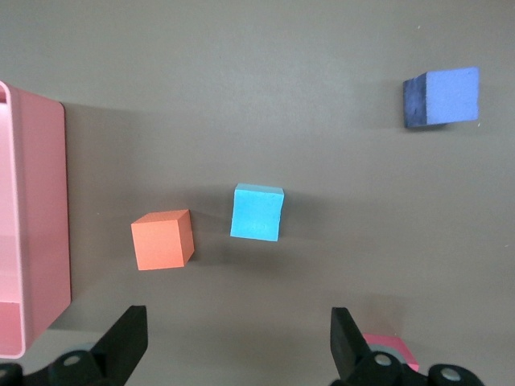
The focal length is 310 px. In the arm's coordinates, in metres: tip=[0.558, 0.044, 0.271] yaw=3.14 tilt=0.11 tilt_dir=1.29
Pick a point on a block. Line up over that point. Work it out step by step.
Block: at (258, 204)
Going straight down, the gripper lands at: (257, 212)
Error right in the picture ≈ 0.003 m
Error up in the picture ≈ 0.010 m
Picture right, in the arm's axes = (cos(yaw), sin(yaw)) = (cos(3.14), sin(3.14)) = (-1.000, 0.002)
Picture up, in the arm's axes = (-sin(yaw), cos(yaw)) = (-0.002, -1.000)
Move = error right · picture right + error up · picture up = 0.003 · (-1.000, 0.002) + 0.010 · (-0.002, -1.000) = (-0.003, -0.010) m
New position = tip + move = (0.558, 0.044) + (-0.003, -0.010) = (0.555, 0.034) m
Length of the move = √((-0.003)² + (-0.010)²) = 0.010 m
Already lined up (within 0.02 m)? 0.010 < 0.02, so yes
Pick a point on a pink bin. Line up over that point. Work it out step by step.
Pink bin: at (35, 249)
Going straight down, the gripper lands at: (257, 212)
Error right in the picture ≈ -0.268 m
Error up in the picture ≈ -0.037 m
Picture right, in the arm's axes = (cos(yaw), sin(yaw)) = (cos(3.14), sin(3.14)) = (-1.000, 0.002)
Picture up, in the arm's axes = (-sin(yaw), cos(yaw)) = (-0.002, -1.000)
Move = error right · picture right + error up · picture up = -0.268 · (-1.000, 0.002) + (-0.037) · (-0.002, -1.000) = (0.268, 0.036) m
New position = tip + move = (0.558, 0.044) + (0.268, 0.036) = (0.826, 0.080) m
Length of the move = √(0.268² + 0.036²) = 0.270 m
Already lined up (within 0.02 m)? 0.270 ≥ 0.02, so no
